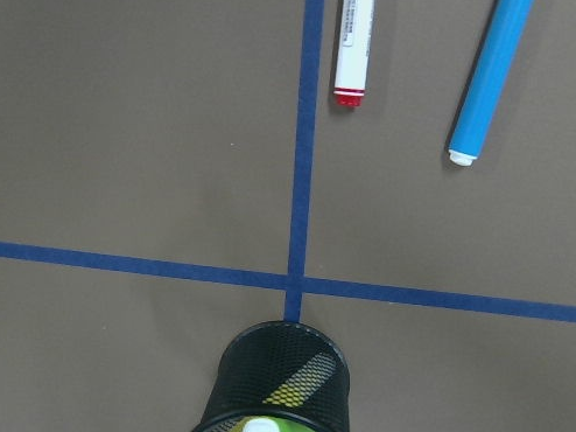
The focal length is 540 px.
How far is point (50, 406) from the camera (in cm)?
36.0
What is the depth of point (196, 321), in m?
0.333
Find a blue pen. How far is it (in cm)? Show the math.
Position in the image: (479, 86)
Edge pixels: (480, 52), (510, 62)
Apparent size = √((510 - 480)² + (62 - 52)²) = 32 px
Actual size ≈ 1.5 cm
Depth = focal length · actual size / apparent size = 540 · 1.5 / 32 = 25.3 cm
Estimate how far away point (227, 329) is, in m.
0.333
